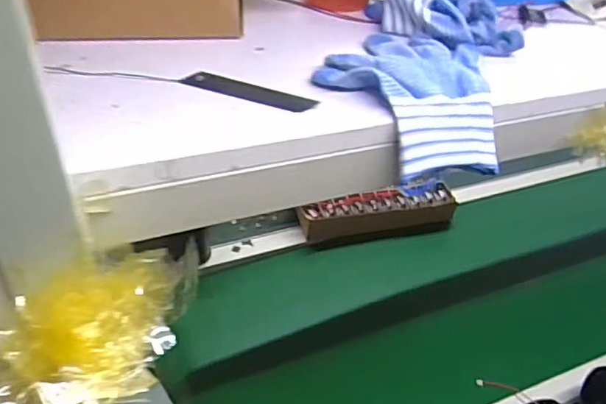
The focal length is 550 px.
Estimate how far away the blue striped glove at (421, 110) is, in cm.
43.0
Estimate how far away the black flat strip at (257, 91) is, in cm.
39.4
